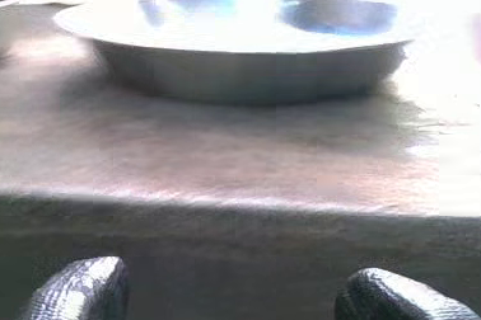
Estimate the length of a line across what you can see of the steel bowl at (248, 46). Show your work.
Physical size: about 12.8 cm
Opposite edges: (93, 46), (404, 46)
Size in pixels = 404 - 93 = 311 px
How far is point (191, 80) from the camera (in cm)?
20.9
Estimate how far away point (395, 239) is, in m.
0.140
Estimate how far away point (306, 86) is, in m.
0.209
